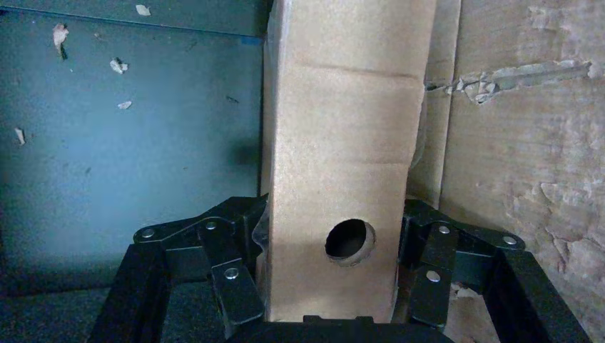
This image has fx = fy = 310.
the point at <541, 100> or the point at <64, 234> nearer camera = the point at <541, 100>
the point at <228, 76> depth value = 21.1 cm
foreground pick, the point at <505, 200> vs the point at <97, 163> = the point at <505, 200>
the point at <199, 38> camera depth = 20.0 cm
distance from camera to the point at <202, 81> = 20.8 cm
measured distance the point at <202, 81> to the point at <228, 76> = 1.8 cm
